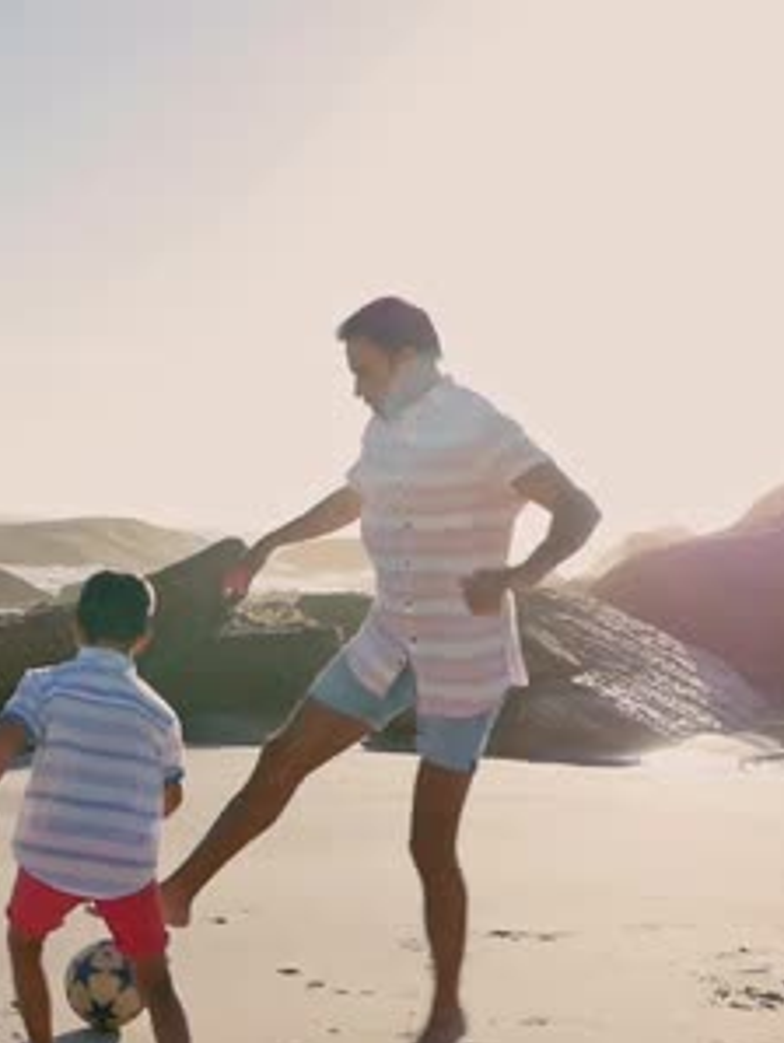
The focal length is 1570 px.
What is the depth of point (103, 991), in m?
3.576
